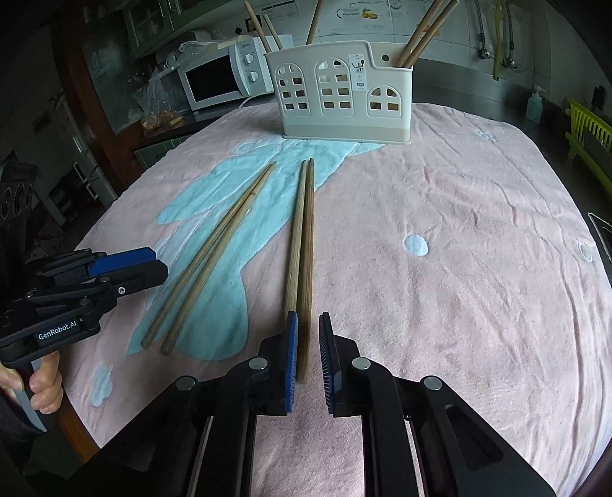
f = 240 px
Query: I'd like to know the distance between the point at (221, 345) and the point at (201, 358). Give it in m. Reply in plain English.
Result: roughly 0.017 meters
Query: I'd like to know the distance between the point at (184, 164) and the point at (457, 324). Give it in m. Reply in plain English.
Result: roughly 0.436 meters
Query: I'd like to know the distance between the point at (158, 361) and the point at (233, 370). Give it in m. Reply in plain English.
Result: roughly 0.111 meters
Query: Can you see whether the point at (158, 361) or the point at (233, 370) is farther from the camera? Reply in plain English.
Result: That would be the point at (158, 361).
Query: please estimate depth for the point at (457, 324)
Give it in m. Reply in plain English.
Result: I'd say 0.120 meters.
